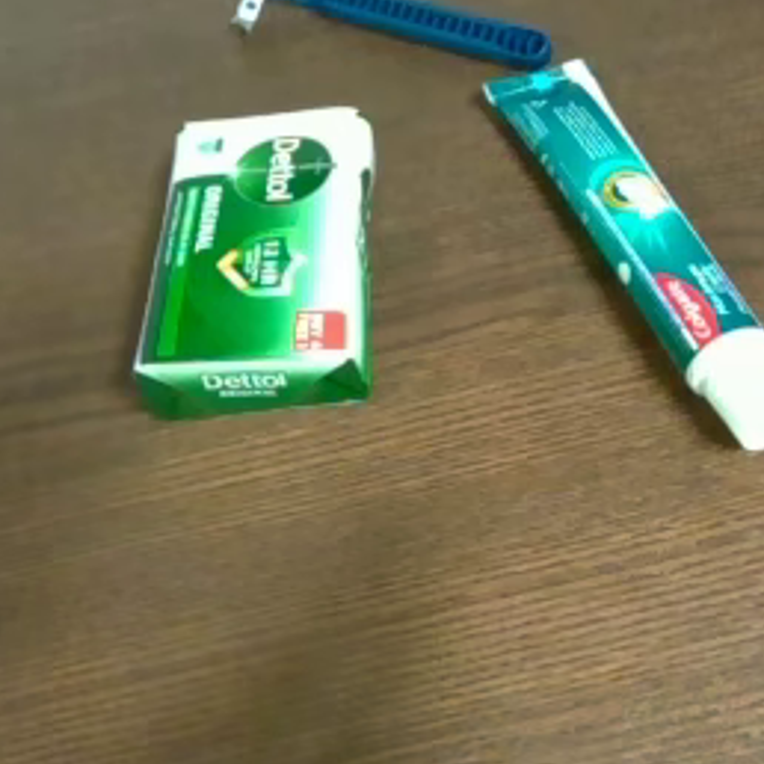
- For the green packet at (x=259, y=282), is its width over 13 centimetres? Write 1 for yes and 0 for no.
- 0
